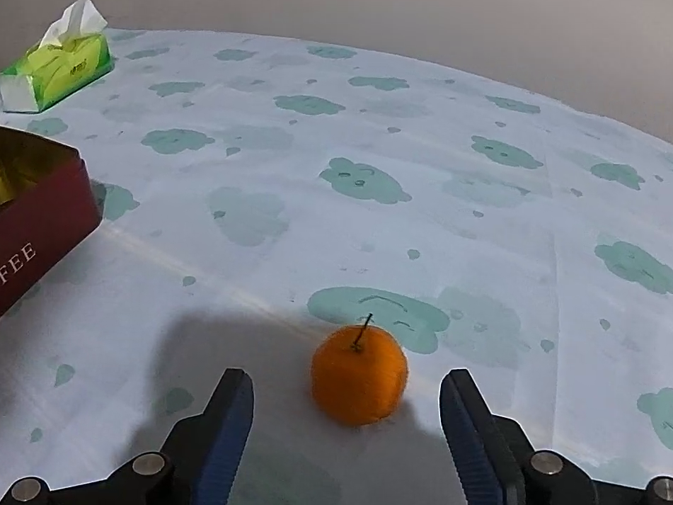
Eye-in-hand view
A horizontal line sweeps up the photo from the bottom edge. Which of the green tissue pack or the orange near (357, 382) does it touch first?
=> The orange.
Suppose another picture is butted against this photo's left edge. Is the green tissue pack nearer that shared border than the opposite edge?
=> Yes.
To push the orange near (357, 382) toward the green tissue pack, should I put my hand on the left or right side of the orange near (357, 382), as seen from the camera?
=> Right.
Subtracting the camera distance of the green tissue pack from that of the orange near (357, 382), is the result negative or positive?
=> Negative.
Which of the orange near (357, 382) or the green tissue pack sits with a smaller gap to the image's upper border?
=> The green tissue pack.
